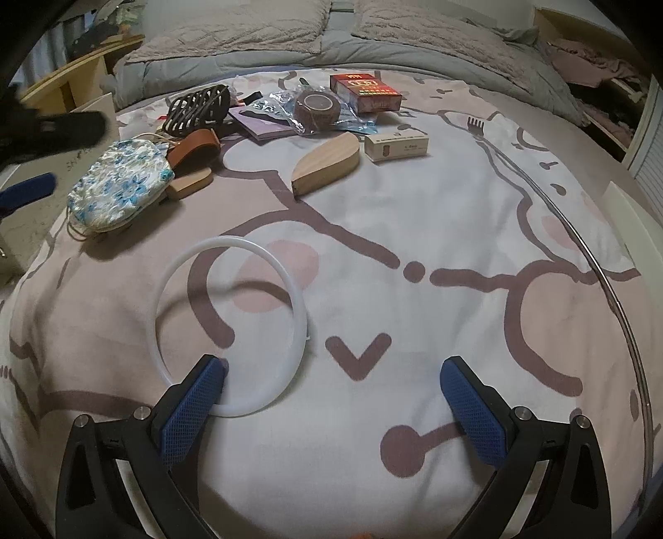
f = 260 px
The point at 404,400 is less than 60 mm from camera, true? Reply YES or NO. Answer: NO
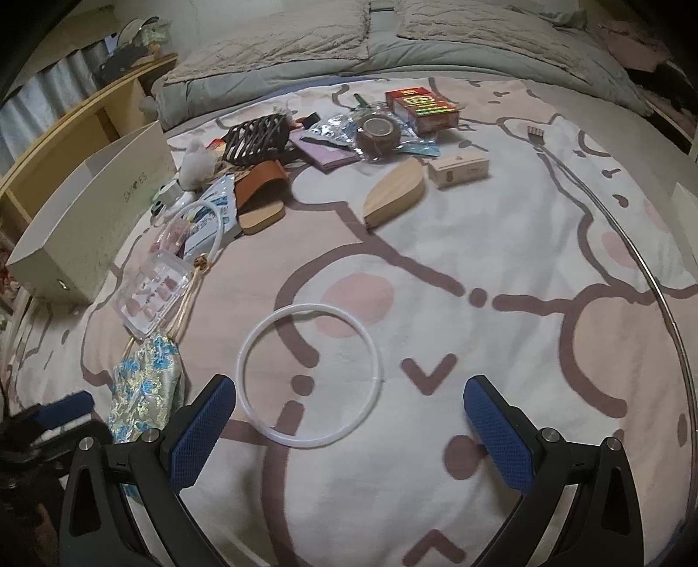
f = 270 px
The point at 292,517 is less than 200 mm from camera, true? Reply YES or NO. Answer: YES
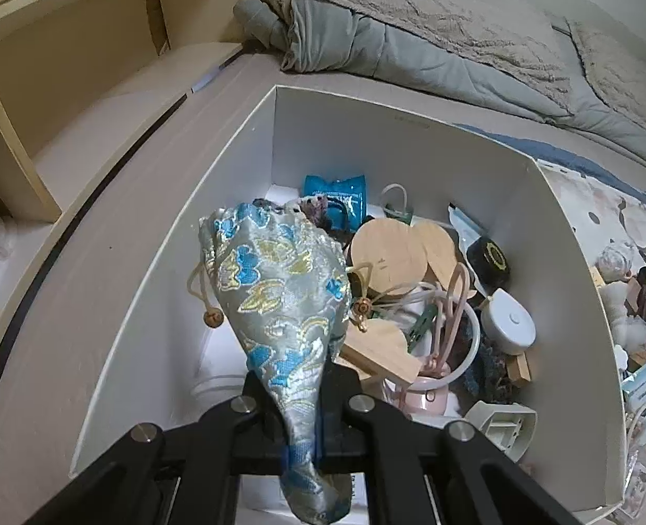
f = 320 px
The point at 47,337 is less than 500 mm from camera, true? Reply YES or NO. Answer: YES
